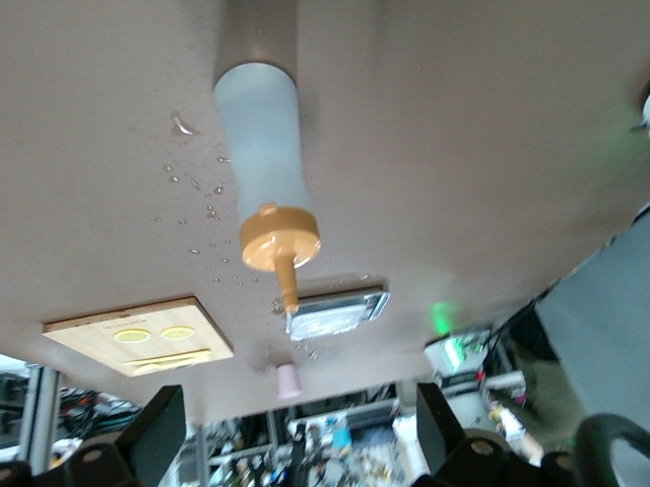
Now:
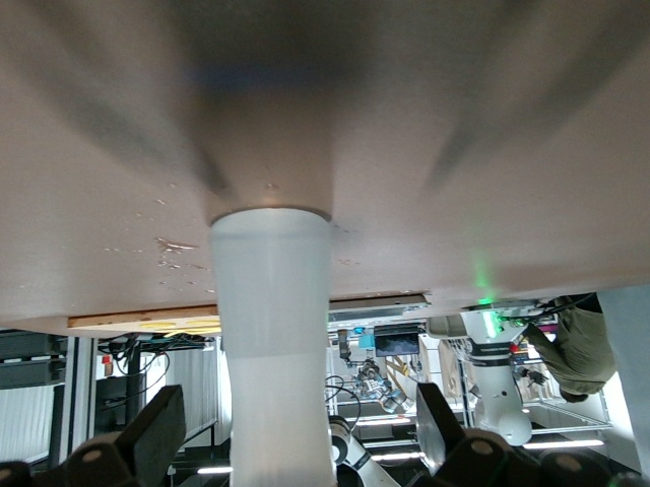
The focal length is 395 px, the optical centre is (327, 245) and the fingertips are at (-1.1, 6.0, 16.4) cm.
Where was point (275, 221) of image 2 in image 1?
[264, 76]
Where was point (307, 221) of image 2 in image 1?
[283, 80]
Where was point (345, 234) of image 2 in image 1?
[307, 122]
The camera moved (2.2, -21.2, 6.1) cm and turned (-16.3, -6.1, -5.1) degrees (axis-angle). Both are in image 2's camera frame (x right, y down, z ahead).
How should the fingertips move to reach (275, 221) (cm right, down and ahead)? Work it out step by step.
Same point in image 1: (264, 76)
Lens distortion: small
With the camera's turn undone = (264, 76) rotated by (16.3, 6.1, 5.1) degrees = (322, -82)
Disparity in y = -82 - 221 = -303 px
Pixels from centre = -82 - 245 = -327 px
Depth = (focal length * move down - pixels from centre * move ahead) / disparity = (395 * (-21.2) - (-327) * 6.1) / (-303) = (-8374 - (-1994.7)) / (-303) = -6379.3 / (-303) = 21.1 cm
Right of the camera = (x - centre x) * depth / focal length = (275 - 327) * 21.1 / 395 = -2.8 cm
Down from the camera = (y - centre y) * depth / focal length = (221 - 245) * 21.1 / 395 = -1.3 cm
Offset = (right, down, depth) - fingertips = (-2.8, -1.3, 21.1) - (-1.1, 6.0, 16.4) = (-1.7, -7.3, 4.7) cm
Between the fingers? no
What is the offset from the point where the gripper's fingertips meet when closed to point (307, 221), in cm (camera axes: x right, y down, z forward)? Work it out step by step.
Same point in image 1: (283, 80)
Lens distortion: small
With the camera's turn undone = (283, 80) rotated by (16.3, 6.1, 5.1) degrees = (344, -75)
Disparity in y = -75 - 221 = -296 px
Pixels from centre = -75 - 245 = -320 px
Depth = (focal length * move down - pixels from centre * move ahead) / disparity = (395 * (-21.2) - (-320) * 6.1) / (-296) = (-8374 - (-1952)) / (-296) = -6422 / (-296) = 21.7 cm
Right of the camera = (x - centre x) * depth / focal length = (307 - 327) * 21.7 / 395 = -1.1 cm
Down from the camera = (y - centre y) * depth / focal length = (221 - 245) * 21.7 / 395 = -1.3 cm
Offset = (right, down, depth) - fingertips = (-1.1, -1.3, 21.7) - (-1.1, 6.0, 16.4) = (0.0, -7.3, 5.3) cm
Between the fingers? no
